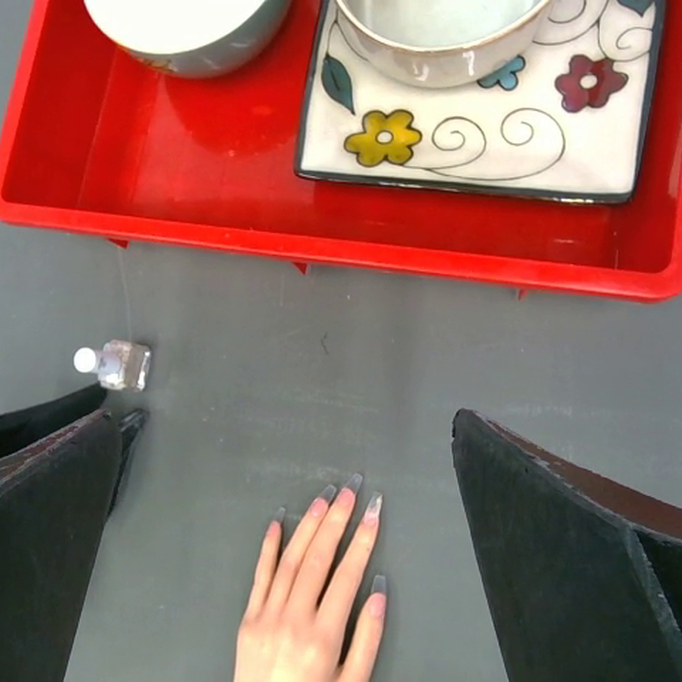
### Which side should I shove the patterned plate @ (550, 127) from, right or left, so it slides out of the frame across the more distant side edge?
right

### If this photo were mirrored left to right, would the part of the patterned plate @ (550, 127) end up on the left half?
yes

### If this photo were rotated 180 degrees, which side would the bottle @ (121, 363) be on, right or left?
right

